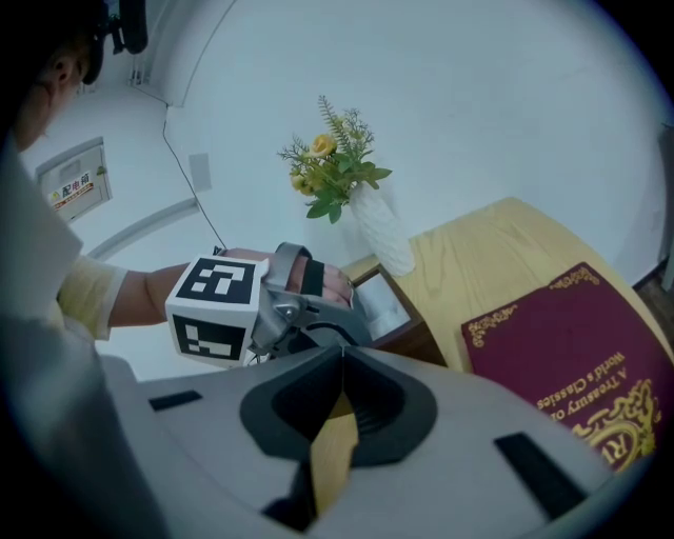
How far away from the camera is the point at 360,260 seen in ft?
1.767

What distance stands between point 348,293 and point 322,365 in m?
0.097

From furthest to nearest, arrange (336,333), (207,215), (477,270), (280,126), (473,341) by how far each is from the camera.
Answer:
(207,215) > (280,126) > (477,270) > (336,333) > (473,341)

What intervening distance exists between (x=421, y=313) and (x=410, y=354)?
11.7cm

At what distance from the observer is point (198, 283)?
9.4 centimetres

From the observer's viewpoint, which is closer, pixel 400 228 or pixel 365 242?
pixel 400 228

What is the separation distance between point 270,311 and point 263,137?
0.619 metres

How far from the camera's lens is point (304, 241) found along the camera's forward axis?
596 millimetres

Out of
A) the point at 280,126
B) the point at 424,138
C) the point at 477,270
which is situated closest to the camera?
the point at 477,270

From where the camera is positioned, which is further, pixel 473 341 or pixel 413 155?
pixel 413 155

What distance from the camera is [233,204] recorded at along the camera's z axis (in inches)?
25.48

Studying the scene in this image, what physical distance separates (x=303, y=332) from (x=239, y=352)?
61mm

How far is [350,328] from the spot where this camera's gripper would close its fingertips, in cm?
5.3

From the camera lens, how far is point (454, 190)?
319mm

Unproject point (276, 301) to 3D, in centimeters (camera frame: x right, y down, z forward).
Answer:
(-5.3, 2.7, 12.4)

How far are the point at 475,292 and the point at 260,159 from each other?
712mm

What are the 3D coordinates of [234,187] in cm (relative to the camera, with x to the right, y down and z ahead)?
(-47.9, -36.5, 59.4)

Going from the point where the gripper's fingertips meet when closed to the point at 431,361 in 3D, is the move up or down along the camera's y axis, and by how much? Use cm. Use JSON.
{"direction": "down", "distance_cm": 3.0}

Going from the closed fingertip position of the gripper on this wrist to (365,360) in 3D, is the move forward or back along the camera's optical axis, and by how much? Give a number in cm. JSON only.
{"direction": "back", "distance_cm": 2.1}

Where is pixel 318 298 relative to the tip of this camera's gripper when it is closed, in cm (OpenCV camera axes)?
(-1.3, -2.5, 3.9)

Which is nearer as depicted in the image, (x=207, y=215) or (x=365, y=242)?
(x=365, y=242)

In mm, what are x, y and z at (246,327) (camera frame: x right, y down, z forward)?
(-67, 43, 101)

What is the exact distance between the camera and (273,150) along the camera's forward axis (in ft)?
1.458

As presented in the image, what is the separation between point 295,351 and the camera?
162mm

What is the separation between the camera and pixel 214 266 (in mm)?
116

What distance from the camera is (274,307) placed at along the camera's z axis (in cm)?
12.1

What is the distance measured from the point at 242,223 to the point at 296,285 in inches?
28.47
